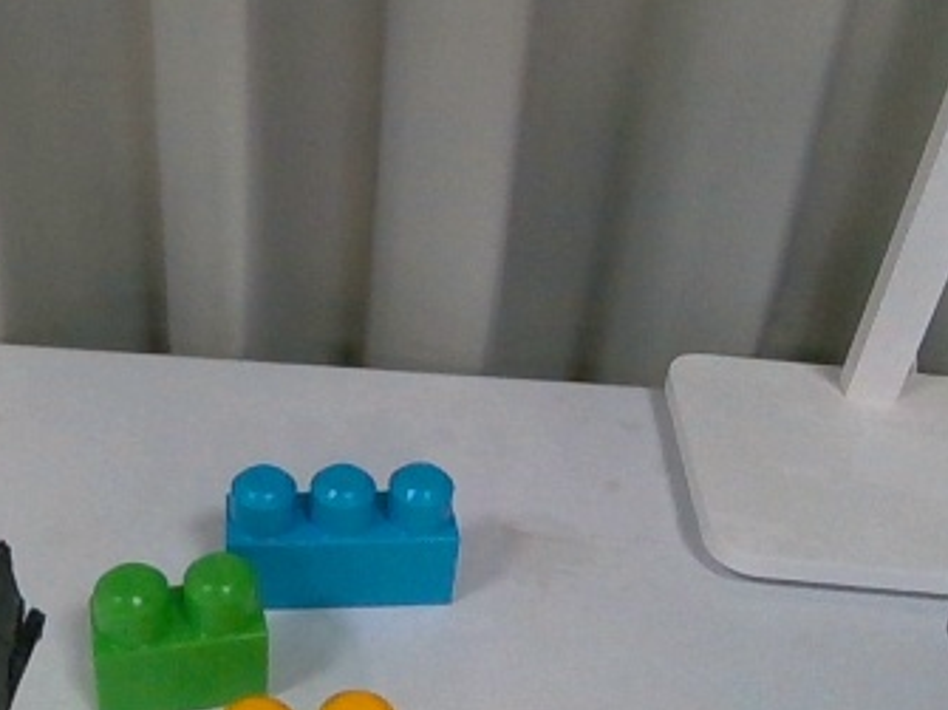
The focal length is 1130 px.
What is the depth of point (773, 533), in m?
0.525
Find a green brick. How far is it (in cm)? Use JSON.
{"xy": [179, 649], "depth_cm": 41.4}
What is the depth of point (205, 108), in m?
0.609
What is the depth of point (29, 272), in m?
0.684
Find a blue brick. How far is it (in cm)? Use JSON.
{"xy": [343, 544], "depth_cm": 46.8}
